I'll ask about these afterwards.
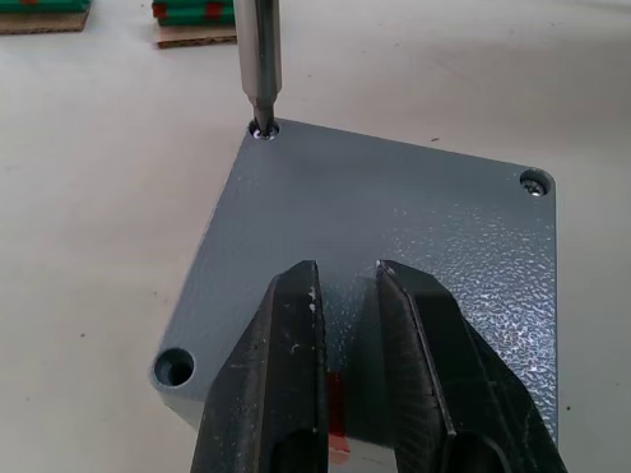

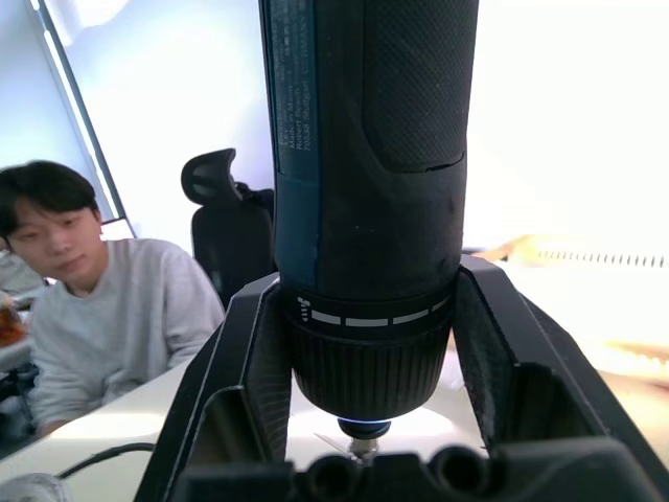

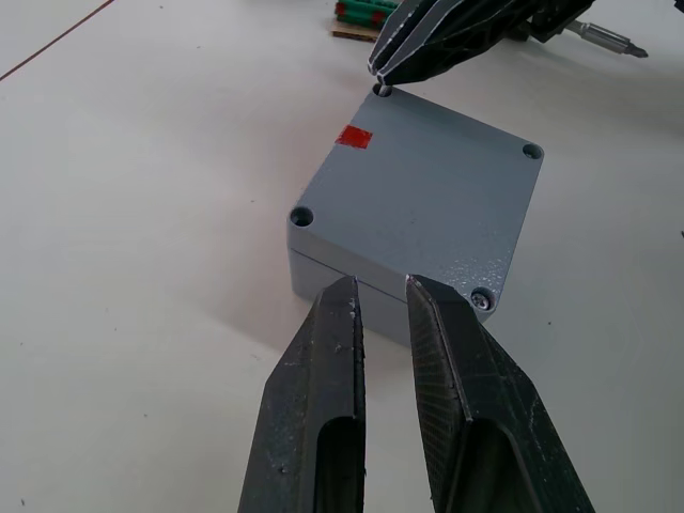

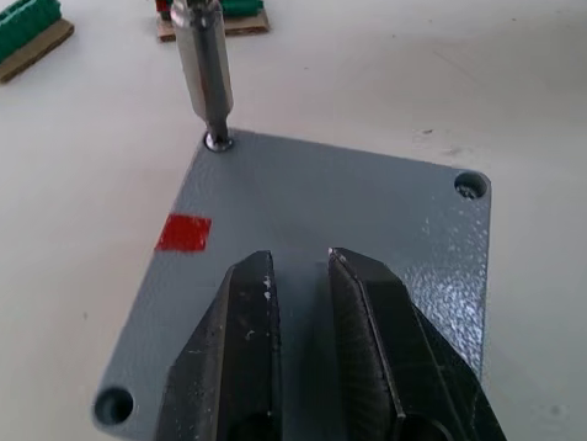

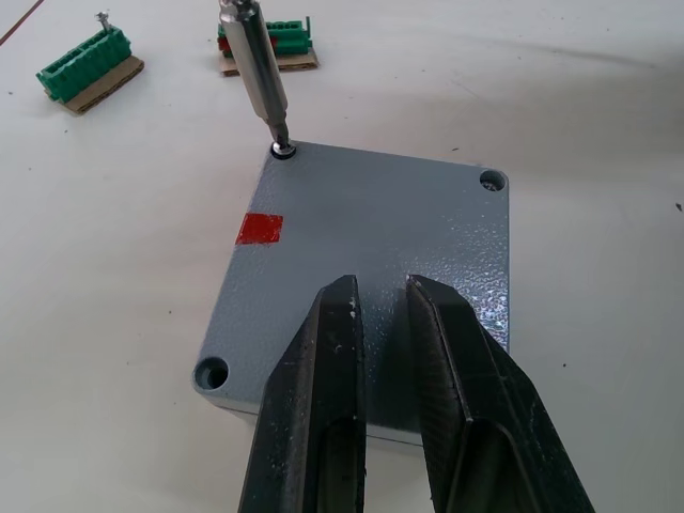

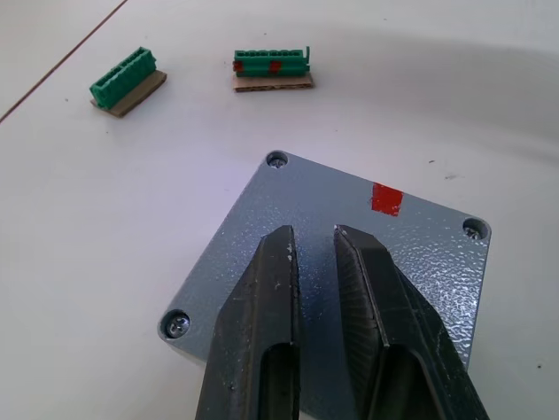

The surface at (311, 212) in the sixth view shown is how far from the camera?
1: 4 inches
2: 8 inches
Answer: 1
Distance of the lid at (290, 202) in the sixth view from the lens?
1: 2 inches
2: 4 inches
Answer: 2
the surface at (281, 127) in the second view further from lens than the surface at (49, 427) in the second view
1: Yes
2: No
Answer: 2
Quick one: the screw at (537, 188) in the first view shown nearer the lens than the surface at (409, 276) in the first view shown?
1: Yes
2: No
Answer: 2
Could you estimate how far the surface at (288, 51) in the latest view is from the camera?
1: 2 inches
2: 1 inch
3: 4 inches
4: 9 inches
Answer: 4
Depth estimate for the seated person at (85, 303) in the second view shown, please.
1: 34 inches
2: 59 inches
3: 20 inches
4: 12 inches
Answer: 1
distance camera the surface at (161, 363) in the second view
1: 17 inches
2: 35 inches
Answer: 2
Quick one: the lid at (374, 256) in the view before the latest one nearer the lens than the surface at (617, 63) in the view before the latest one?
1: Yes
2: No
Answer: 1
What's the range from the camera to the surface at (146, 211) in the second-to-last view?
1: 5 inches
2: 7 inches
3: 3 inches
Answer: 2
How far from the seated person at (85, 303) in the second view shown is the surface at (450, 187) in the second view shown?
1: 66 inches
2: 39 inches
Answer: 2
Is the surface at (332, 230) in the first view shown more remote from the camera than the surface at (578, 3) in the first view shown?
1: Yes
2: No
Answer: 2
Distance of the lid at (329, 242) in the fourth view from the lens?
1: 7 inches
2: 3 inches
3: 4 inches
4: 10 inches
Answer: 3
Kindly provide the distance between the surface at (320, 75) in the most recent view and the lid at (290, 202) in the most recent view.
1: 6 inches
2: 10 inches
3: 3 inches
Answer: 1
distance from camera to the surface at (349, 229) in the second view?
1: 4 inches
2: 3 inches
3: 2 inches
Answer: 2
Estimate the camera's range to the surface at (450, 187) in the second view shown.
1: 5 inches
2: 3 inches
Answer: 2
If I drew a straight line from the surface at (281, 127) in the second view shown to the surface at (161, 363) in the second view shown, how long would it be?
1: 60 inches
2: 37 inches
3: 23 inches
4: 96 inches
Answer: 2
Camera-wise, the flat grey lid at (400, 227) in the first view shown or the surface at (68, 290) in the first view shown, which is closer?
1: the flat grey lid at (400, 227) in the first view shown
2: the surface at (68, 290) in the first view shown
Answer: 1
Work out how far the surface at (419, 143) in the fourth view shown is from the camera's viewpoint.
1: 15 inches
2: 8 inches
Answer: 2
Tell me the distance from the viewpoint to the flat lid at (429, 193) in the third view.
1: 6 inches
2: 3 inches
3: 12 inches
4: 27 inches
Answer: 1
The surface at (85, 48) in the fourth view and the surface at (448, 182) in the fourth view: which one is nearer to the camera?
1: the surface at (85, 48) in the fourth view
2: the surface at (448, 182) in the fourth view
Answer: 2
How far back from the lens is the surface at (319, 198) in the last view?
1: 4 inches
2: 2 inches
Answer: 1
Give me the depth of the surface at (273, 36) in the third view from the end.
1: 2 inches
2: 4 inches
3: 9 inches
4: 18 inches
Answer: 3
